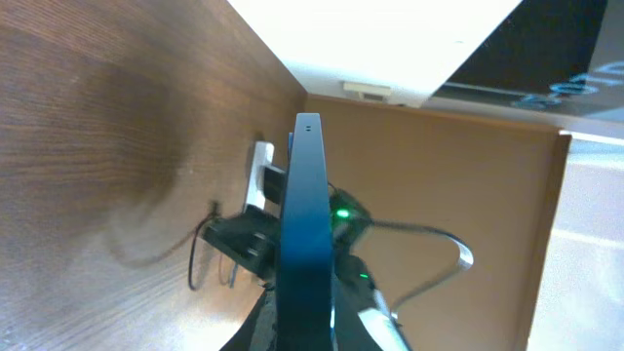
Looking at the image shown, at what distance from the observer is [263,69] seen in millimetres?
642

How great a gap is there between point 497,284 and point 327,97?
795 millimetres

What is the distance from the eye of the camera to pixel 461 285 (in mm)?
978

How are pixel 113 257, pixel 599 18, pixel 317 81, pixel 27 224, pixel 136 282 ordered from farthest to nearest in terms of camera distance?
pixel 317 81
pixel 599 18
pixel 136 282
pixel 113 257
pixel 27 224

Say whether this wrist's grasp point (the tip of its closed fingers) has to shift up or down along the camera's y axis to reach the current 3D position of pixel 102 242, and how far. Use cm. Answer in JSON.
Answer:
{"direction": "down", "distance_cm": 3.2}

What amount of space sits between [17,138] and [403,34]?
47.0cm

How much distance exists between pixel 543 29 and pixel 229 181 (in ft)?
1.889

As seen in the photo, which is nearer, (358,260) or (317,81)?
(358,260)

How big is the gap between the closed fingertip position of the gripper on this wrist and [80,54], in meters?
0.277

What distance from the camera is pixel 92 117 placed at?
27.4cm

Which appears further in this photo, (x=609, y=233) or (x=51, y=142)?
(x=609, y=233)

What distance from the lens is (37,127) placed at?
0.755ft

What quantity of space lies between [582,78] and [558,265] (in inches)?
73.71

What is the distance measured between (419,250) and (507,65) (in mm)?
583

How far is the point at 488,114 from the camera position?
97.5 centimetres

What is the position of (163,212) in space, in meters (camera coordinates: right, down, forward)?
(-0.189, 0.046, 0.400)

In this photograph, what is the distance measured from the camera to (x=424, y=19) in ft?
1.382

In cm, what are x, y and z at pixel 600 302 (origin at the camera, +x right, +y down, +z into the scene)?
(180.6, 79.6, 197.2)

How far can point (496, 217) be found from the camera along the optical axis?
96.3 centimetres

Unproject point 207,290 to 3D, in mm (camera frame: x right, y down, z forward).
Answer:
(-190, 206, 569)

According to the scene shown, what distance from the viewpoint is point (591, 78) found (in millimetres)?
638

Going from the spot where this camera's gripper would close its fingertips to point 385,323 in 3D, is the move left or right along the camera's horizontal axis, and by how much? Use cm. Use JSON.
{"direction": "right", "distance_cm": 10.3}

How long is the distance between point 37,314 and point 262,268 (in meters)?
0.201

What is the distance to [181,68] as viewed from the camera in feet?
1.256

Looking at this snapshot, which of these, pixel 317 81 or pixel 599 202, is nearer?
pixel 317 81

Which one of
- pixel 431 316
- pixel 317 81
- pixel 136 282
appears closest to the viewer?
pixel 136 282

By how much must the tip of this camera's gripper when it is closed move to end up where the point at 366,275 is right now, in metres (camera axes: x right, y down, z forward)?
(0.078, 0.110, 0.361)
